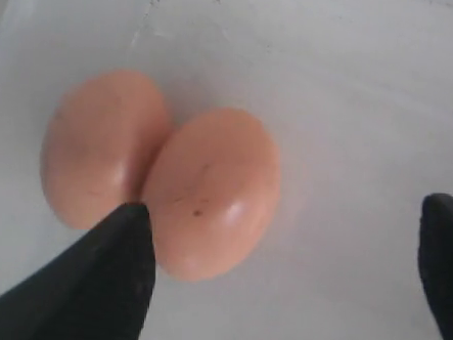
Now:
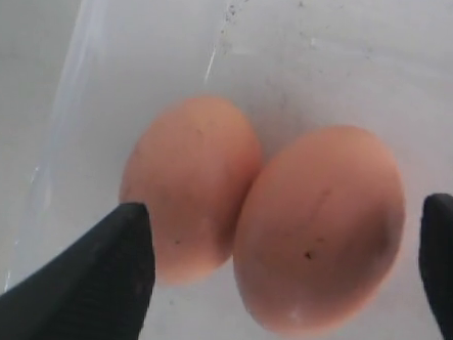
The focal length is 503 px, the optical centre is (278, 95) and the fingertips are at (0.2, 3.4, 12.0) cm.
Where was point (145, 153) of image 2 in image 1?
[68, 117]
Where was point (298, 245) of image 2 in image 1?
[191, 204]
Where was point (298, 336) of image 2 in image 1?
[192, 278]
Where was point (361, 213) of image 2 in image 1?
[243, 182]
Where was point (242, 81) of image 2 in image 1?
[160, 61]
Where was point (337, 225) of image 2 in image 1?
[224, 191]
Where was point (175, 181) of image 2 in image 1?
[94, 143]
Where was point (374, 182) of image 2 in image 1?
[256, 157]
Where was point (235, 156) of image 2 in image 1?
[148, 124]
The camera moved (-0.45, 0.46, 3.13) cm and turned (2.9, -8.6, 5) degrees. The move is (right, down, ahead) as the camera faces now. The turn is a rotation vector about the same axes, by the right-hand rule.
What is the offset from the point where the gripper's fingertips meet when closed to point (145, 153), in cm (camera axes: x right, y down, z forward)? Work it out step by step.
In image 1: (68, 117)
Lens distortion: small, but there's too little parallax to triangulate reliably
Estimated depth: about 14.7 cm
Right of the camera = (x - centre x) * depth / focal length = (145 - 278) * 14.7 / 503 = -3.9 cm
Down from the camera = (y - centre y) * depth / focal length = (153 - 95) * 14.7 / 503 = 1.7 cm
Offset = (right, down, depth) - fingertips = (-3.9, 1.7, 14.7) - (0.2, 3.4, 12.0) = (-4.1, -1.7, 2.7) cm
If I closed now, would that point be between the fingertips? no
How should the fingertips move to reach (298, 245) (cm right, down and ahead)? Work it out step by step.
In image 1: (191, 204)
Lens distortion: small
With the camera's turn undone = (191, 204) rotated by (-2.9, 8.6, -5) degrees = (278, 233)
Disparity in x = 278 - 298 = -20 px
Pixels from centre = 278 - 278 = 0 px
Depth = (focal length * move right - pixels from centre * move ahead) / disparity = (503 * (-0.45) - 0 * 3.13) / (-20) = (-226.35 - 0) / (-20) = -226.35 / (-20) = 11.3 cm
Right of the camera = (x - centre x) * depth / focal length = (298 - 278) * 11.3 / 503 = 0.4 cm
Down from the camera = (y - centre y) * depth / focal length = (245 - 95) * 11.3 / 503 = 3.4 cm
Offset = (right, down, depth) - fingertips = (0.4, 3.4, 11.3) - (0.2, 3.4, 12.0) = (0.2, 0.0, -0.7) cm
If I closed now, would that point be between the fingertips? yes
